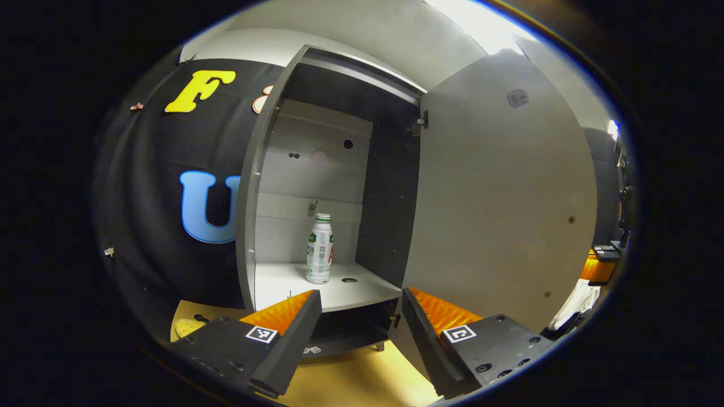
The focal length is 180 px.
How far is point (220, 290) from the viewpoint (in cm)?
51.4

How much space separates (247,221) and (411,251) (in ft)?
1.143

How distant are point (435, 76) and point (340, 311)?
6.100 ft

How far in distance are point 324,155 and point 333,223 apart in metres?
0.262

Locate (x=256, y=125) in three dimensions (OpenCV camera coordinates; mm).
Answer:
(-154, -136, 211)

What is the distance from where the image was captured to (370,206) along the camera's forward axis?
60.3cm

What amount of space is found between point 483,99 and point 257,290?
0.670 meters

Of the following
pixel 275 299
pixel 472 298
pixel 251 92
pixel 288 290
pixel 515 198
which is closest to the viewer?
pixel 515 198

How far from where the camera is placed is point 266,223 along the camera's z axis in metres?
0.493

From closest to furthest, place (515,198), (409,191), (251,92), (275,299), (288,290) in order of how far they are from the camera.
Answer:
(515,198) → (275,299) → (288,290) → (409,191) → (251,92)

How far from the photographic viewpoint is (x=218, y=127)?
0.492 meters

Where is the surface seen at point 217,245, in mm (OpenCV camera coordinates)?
(-557, 173, 526)

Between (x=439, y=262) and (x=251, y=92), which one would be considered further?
(x=251, y=92)

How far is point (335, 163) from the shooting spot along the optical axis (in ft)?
1.964

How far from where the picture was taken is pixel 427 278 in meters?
0.345

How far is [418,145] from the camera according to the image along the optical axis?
0.420 metres

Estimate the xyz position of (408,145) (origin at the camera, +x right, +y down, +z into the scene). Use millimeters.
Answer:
(130, -187, 456)

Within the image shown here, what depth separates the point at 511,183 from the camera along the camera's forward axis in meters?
0.217

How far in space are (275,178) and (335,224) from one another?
26.1 cm

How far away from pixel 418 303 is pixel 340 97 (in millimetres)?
585

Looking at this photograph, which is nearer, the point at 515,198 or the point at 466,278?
the point at 515,198

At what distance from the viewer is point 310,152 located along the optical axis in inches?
21.80
